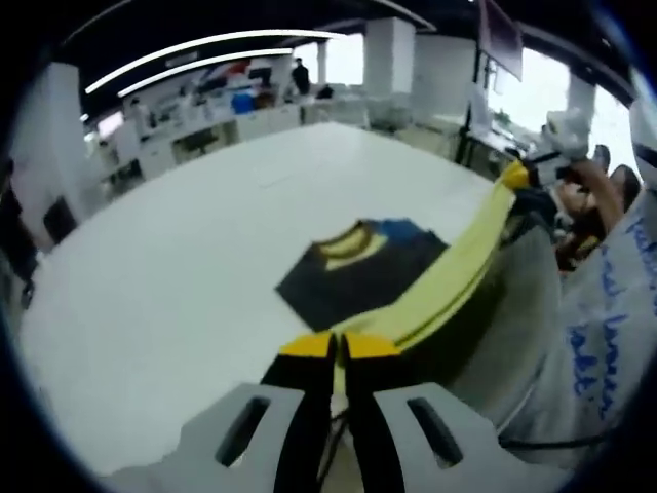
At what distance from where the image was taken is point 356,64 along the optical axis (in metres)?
3.81

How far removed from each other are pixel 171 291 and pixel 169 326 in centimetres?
8.1

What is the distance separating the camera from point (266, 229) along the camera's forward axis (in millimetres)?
478

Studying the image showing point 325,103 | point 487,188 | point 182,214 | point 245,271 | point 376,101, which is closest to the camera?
point 245,271

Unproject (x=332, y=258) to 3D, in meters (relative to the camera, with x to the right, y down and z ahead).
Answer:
(-0.008, 0.030, 0.409)

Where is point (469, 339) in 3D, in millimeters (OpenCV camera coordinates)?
(217, 158, 282)

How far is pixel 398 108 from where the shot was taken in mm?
2994

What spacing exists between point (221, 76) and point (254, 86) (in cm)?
110.9

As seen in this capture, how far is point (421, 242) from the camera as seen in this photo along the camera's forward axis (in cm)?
43.4

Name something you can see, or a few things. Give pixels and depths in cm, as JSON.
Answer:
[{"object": "T-shirt", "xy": [354, 272], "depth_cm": 38.2}, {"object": "white table", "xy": [205, 235], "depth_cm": 46.1}]

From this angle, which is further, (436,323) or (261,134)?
(261,134)

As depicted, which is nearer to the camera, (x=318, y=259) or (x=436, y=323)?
(x=436, y=323)

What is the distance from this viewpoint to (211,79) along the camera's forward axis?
12.177 feet

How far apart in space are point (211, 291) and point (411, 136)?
4.18m

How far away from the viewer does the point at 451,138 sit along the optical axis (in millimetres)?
2023

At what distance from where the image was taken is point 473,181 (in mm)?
699

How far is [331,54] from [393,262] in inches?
236.61

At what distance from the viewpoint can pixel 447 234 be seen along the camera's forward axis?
1.536 ft
